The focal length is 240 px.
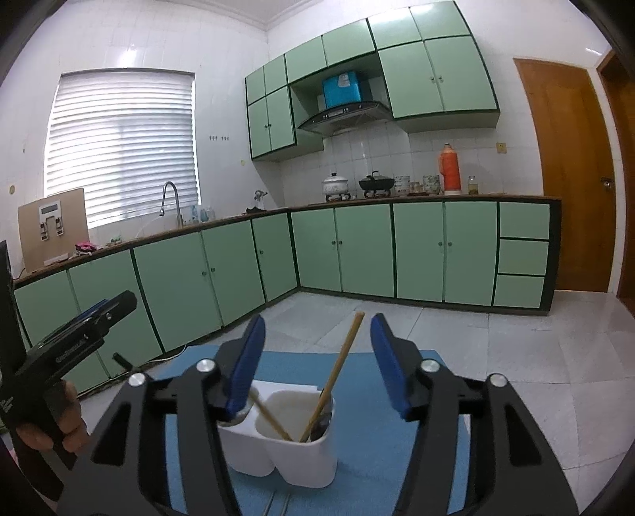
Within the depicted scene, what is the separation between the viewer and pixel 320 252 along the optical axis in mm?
2041

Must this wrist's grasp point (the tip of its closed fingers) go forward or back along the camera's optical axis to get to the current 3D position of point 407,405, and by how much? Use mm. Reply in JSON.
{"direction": "back", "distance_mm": 62}

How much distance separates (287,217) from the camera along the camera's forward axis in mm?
2128

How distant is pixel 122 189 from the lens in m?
1.359

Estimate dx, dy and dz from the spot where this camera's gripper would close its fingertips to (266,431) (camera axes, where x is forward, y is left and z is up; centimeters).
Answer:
(6.9, 5.4, -13.7)

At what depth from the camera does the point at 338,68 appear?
5.240 ft

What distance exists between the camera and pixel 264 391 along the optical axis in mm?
232

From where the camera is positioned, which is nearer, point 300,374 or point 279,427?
point 279,427

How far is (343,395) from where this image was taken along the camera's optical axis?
35.8cm

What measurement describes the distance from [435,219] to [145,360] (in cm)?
203.9

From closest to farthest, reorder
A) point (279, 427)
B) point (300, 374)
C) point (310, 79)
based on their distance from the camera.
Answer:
point (279, 427) < point (300, 374) < point (310, 79)

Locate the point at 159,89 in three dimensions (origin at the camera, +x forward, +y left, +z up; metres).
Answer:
(1.416, 1.427, 1.530)

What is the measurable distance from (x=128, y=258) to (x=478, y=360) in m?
1.950

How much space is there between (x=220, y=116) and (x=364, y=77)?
145.0 centimetres

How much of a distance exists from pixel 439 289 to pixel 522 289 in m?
0.606

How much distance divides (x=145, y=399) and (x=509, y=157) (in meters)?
2.204

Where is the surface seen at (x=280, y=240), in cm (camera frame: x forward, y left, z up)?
(206.9, 32.9, 16.7)

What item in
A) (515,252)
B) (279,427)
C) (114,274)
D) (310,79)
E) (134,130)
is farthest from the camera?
(310,79)

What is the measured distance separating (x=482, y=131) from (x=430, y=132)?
1.514 feet

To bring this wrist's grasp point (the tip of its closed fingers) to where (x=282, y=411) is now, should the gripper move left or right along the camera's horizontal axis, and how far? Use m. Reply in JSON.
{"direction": "left", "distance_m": 0.040}

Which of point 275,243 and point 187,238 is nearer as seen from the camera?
point 187,238

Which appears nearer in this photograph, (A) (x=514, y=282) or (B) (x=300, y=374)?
(B) (x=300, y=374)

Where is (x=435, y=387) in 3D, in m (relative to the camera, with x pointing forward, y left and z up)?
(0.068, -0.039, -0.043)

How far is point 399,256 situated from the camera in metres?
1.643

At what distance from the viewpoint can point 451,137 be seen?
1604 millimetres

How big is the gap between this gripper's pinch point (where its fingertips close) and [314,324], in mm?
1572

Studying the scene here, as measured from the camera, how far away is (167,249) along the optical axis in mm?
1267
